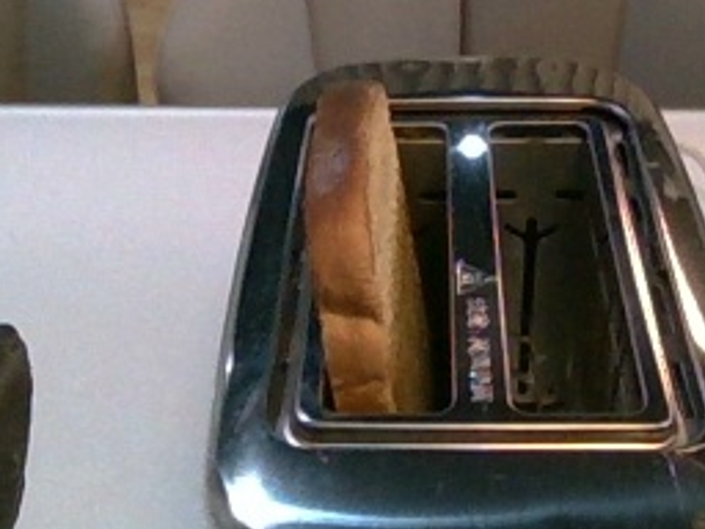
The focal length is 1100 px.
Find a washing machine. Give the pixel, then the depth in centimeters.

This photo doesn't show any washing machine.

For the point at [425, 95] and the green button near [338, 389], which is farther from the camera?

I don't see a green button.

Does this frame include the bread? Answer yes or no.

yes

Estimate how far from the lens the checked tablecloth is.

There isn't a checked tablecloth in this view.

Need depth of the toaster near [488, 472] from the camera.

28.2 centimetres

